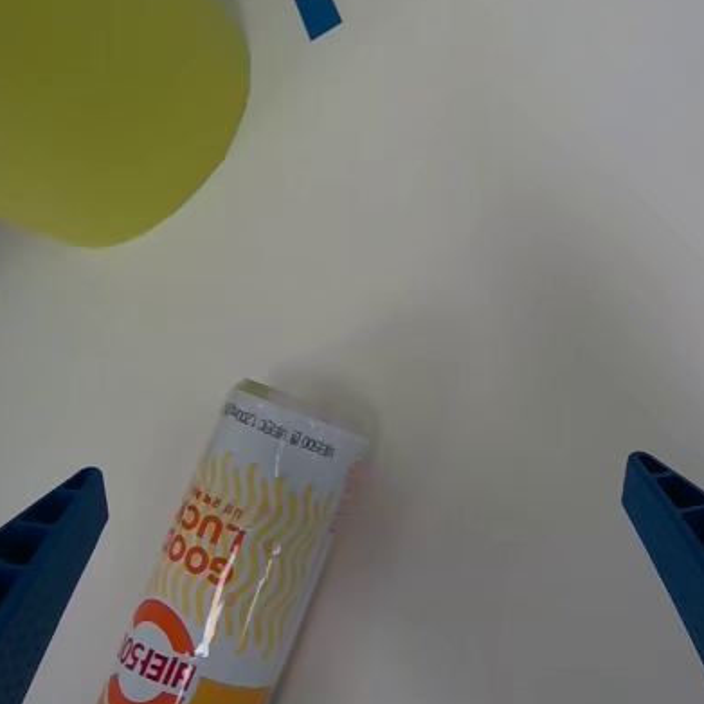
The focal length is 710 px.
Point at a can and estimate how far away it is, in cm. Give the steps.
Location: (224, 618)
Opposite edges: (148, 588), (291, 647)
Span in the image = sqrt((291 - 148)**2 + (647 - 588)**2) = 155 px
Real span ~ 5.0 cm
Distance = focal length * real span / span in the image = 710 * 5.0 / 155 = 22.9 cm
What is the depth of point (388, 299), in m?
0.286
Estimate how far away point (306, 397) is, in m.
0.284
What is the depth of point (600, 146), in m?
0.273
